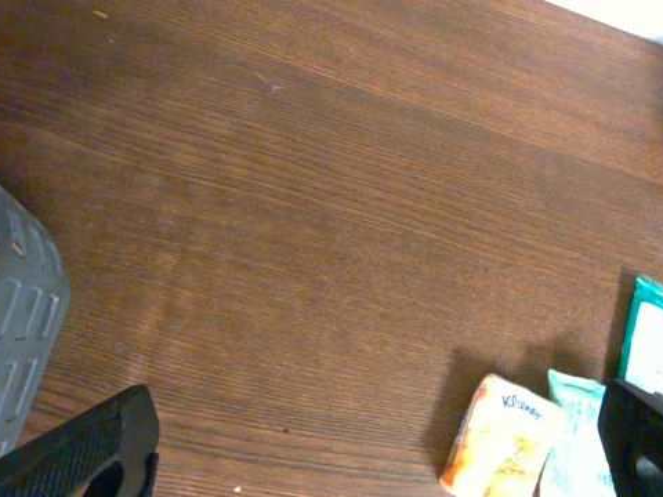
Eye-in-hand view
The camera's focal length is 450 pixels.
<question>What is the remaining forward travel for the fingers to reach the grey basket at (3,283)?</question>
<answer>Close to 0.086 m.</answer>
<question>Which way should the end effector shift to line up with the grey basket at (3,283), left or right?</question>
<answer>Hmm, left.</answer>
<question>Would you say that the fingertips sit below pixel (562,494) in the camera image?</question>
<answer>No.</answer>
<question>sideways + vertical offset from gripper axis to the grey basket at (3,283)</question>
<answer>Move the gripper 0.155 m left and 0.021 m down.</answer>
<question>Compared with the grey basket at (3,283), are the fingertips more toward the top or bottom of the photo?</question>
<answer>The fingertips are nearer the bottom of the photo than the grey basket at (3,283).</answer>
